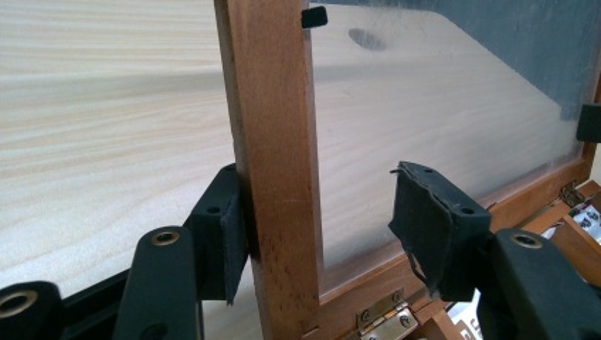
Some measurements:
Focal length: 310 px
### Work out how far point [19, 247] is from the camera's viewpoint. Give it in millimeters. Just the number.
134

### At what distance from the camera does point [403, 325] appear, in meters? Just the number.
0.112

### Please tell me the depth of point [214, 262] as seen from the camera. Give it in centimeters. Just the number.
6.9

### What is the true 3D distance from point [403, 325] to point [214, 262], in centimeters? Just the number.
8.0

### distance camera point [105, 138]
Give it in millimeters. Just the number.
182

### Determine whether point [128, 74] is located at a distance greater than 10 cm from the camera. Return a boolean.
True

